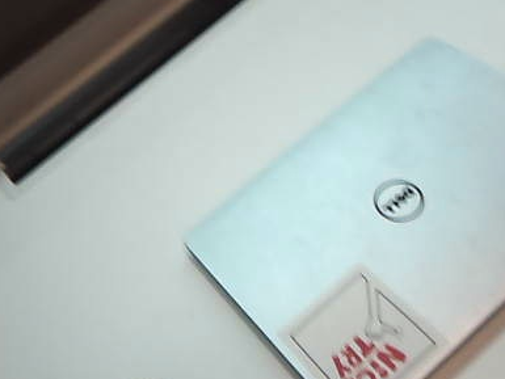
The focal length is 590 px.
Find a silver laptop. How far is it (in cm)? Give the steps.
Location: (373, 247)
Edges: (331, 116), (500, 304)
Apparent size = √((500 - 331)² + (304 - 116)²) = 253 px
Real size ≈ 22.2 cm
Distance = focal length · real size / apparent size = 590 · 22.2 / 253 = 51.8 cm
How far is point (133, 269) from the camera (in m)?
0.57
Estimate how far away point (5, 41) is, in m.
0.71
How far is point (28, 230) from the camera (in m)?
0.63
